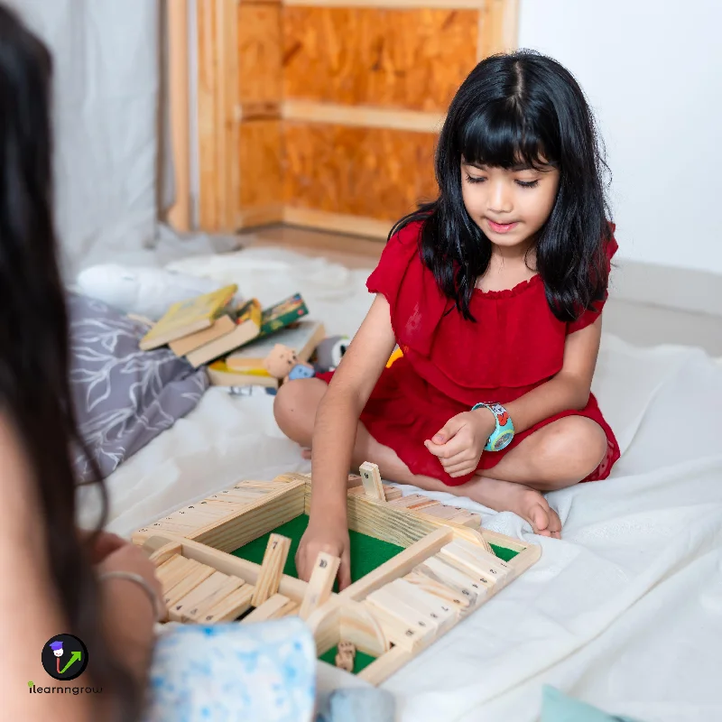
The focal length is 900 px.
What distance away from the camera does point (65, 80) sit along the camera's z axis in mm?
2367

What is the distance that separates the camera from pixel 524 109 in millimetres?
997

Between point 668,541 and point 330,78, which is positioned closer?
point 668,541

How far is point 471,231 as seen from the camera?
1.11 m

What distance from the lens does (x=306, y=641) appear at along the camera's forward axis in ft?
2.01

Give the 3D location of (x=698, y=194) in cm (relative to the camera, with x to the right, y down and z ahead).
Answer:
(85, -42, 225)

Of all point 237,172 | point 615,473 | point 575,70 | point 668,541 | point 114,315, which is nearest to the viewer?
point 668,541

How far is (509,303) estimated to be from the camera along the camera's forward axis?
113 cm

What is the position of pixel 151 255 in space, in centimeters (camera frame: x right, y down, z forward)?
(-58, -29, 246)

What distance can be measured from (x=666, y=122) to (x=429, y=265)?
140 centimetres

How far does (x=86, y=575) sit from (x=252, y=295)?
5.28ft

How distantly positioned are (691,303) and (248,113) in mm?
1605

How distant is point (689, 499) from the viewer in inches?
45.2

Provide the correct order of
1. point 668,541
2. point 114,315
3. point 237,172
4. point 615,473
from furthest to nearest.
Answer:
point 237,172
point 114,315
point 615,473
point 668,541

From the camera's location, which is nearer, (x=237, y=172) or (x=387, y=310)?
(x=387, y=310)

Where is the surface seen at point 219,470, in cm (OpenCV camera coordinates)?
(-19, 15, 124)

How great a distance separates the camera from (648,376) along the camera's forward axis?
5.29 feet

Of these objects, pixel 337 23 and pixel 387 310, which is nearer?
pixel 387 310

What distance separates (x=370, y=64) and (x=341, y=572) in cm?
247

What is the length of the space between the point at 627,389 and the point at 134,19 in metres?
1.78

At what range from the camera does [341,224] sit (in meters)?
3.21

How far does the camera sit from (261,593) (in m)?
0.83

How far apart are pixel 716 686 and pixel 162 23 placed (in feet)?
8.36
